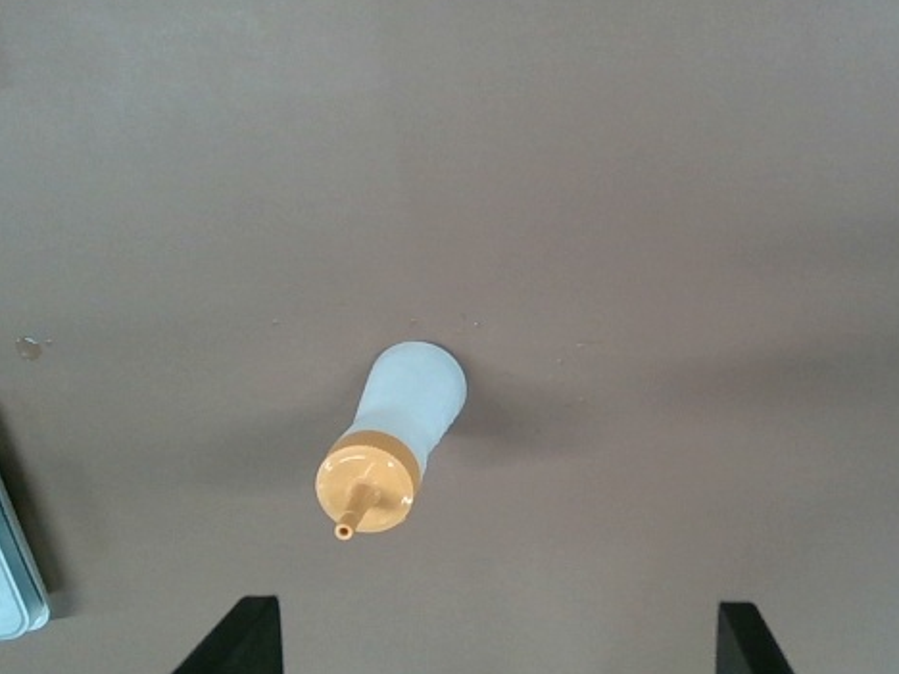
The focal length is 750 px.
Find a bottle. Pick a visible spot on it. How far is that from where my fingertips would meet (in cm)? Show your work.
Where the fingertips would meet: pixel (505, 617), depth ≈ 16.4 cm
Bottle: pixel (367, 479), depth ≈ 39.3 cm
Forward = object depth - fingertip depth = 39.3 - 16.4 = 22.9 cm
Right of the fingertips ≈ -8.8 cm
Down from the fingertips ≈ 1.0 cm
Total distance = √(forward² + right² + down²) = √(22.9² + (-8.8)² + 1.0²) = 24.6 cm
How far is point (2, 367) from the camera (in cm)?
54.6
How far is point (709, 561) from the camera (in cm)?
59.1
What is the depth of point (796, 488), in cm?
57.0
